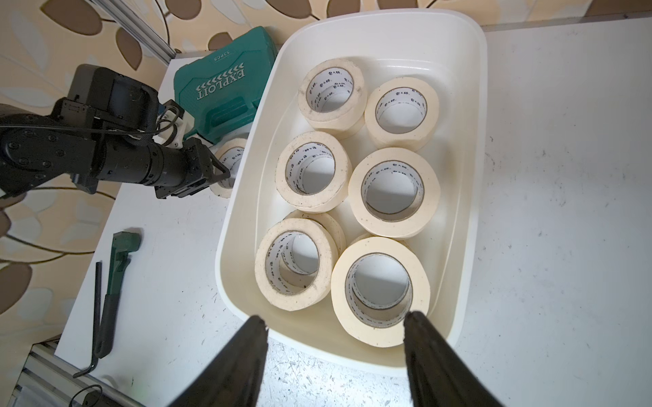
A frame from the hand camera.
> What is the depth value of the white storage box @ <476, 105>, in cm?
29.3 cm
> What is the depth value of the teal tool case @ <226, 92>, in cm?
46.7 cm
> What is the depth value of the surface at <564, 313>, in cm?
28.1 cm
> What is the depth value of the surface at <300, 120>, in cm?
44.1 cm
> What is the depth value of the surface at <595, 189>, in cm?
30.4 cm
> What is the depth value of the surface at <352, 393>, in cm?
31.9 cm
